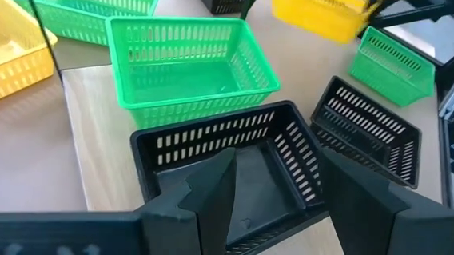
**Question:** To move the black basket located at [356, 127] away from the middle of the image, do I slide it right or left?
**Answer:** right

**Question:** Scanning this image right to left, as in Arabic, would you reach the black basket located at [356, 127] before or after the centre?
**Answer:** before

